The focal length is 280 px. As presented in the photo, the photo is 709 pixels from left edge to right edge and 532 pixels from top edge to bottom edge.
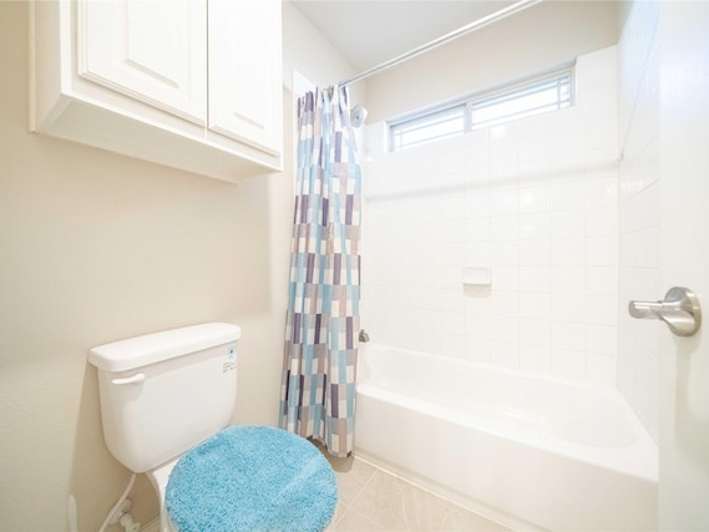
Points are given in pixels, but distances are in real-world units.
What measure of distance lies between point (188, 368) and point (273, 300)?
1.80 feet

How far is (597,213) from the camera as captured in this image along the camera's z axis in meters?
1.47

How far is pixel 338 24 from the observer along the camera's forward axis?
1698mm

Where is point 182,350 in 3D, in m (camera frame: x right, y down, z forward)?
(-0.53, 0.26, 0.86)

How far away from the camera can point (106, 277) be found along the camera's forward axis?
854 mm

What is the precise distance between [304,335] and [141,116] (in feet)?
3.39

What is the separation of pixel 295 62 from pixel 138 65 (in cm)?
116

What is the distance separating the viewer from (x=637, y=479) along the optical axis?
88 centimetres

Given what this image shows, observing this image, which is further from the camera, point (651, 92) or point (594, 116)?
point (594, 116)

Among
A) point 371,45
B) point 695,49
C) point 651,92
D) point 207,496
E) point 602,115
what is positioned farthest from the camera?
point 371,45

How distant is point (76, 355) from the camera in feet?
2.63

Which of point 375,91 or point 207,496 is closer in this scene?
point 207,496

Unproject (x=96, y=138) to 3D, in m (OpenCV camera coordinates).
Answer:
(-0.72, -0.35, 0.78)

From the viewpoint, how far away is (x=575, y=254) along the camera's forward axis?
1526mm

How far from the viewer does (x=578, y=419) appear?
56.3 inches

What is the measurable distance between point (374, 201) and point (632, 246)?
1.50 m

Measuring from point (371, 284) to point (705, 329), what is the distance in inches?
75.4

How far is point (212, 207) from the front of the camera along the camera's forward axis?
44.6 inches

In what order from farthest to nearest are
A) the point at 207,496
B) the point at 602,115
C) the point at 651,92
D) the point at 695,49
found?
the point at 602,115, the point at 651,92, the point at 207,496, the point at 695,49

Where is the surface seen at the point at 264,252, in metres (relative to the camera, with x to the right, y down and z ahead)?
(-0.43, -0.07, 1.36)

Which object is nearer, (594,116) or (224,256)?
(224,256)

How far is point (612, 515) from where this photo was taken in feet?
2.98

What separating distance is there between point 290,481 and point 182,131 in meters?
0.96
